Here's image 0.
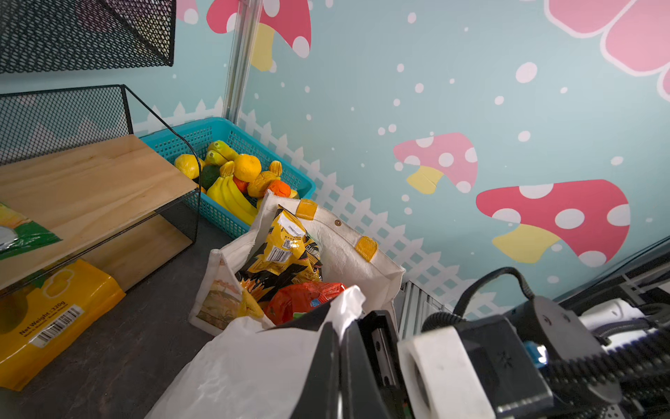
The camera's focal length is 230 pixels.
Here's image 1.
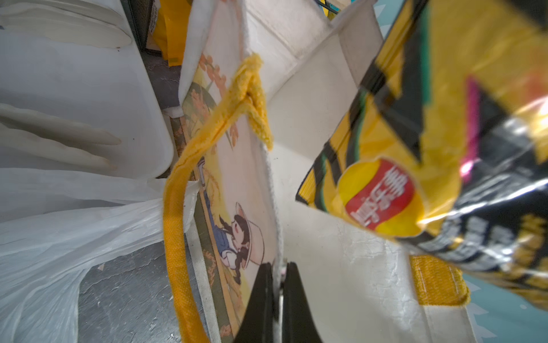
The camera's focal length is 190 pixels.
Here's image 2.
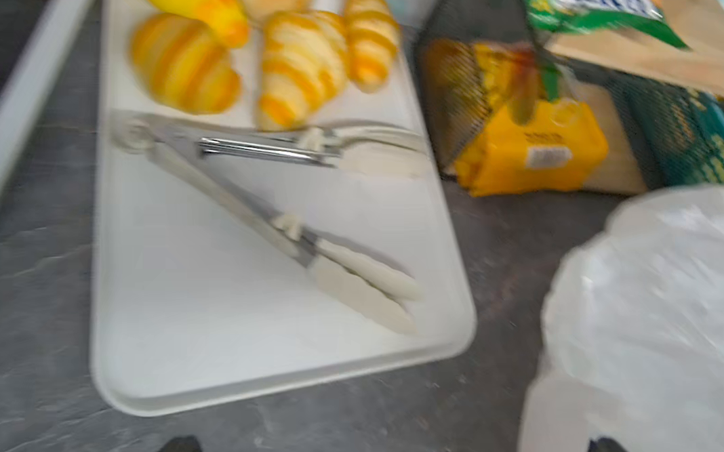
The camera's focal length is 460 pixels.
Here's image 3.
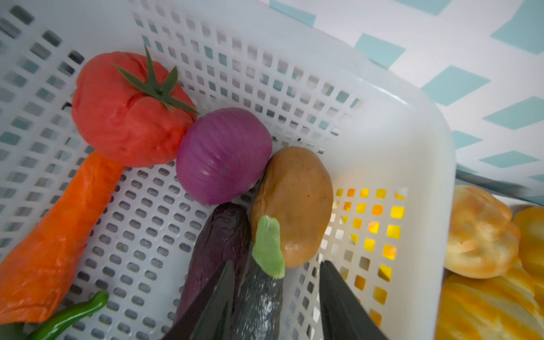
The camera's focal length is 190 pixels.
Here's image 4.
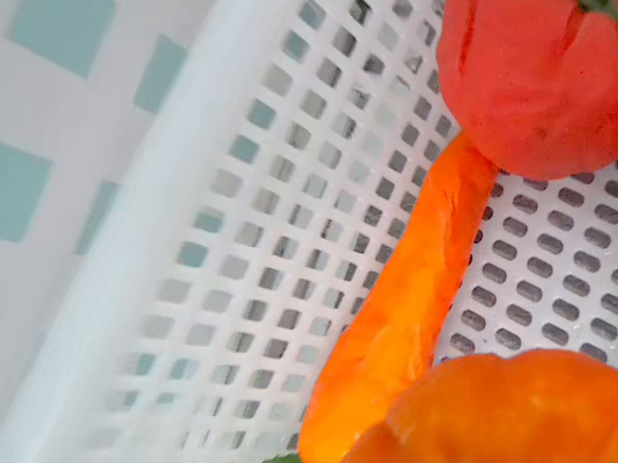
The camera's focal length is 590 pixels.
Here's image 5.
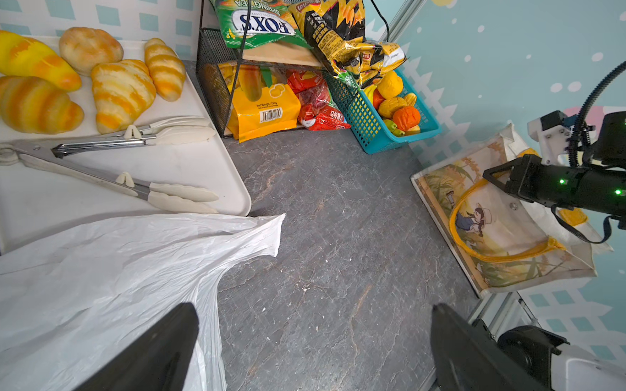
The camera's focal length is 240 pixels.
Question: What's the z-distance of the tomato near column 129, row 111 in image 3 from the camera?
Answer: Roughly 113 mm.

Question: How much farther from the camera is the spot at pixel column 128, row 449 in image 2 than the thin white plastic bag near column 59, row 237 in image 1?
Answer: 120 mm.

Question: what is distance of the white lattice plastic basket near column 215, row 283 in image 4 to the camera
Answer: Roughly 194 mm.

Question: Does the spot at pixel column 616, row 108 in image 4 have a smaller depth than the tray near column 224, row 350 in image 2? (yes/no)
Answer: Yes.

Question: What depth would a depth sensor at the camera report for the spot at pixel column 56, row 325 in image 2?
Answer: Roughly 289 mm.

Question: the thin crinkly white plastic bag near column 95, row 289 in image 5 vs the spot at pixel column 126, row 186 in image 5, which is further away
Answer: The spot at pixel column 126, row 186 in image 5.

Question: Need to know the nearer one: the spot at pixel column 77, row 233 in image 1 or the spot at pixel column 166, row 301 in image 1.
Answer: The spot at pixel column 77, row 233 in image 1.

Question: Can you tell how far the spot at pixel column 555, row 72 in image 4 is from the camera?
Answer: Roughly 154 mm.

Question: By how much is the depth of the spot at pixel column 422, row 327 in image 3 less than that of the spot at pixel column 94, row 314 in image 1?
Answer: 96 mm.

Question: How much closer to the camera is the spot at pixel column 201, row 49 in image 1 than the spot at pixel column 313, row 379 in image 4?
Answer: 112 mm.

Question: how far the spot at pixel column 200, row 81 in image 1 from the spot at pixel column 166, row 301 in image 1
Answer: Roughly 222 mm.

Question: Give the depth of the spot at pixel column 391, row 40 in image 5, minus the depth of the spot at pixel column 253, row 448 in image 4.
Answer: 536 mm.

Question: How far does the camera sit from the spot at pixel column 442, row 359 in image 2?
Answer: Roughly 364 mm.

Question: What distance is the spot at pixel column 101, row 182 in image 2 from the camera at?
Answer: Roughly 319 mm.

